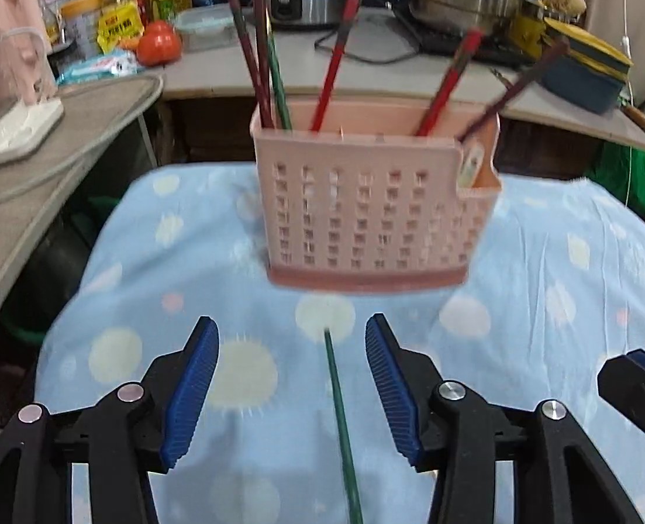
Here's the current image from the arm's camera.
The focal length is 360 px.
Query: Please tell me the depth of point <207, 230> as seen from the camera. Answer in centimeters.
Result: 33.9
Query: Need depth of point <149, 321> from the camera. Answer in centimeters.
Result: 28.1
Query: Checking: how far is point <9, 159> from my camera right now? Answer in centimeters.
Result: 32.4
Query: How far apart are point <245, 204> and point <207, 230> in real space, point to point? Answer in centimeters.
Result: 4.7
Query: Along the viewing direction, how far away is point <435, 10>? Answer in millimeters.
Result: 591
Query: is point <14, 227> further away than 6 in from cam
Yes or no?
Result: yes
